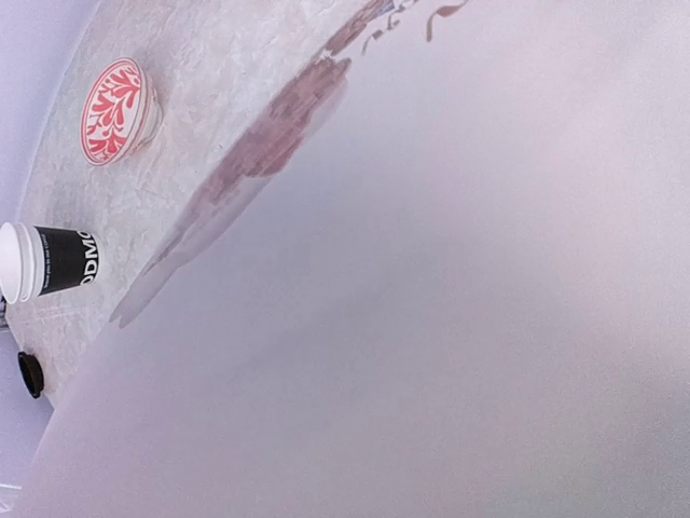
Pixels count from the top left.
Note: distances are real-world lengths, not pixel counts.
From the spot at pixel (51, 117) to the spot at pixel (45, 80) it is 6.9 cm.
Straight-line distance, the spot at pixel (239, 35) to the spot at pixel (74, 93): 32.3 cm.
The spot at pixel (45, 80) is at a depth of 44.5 cm.
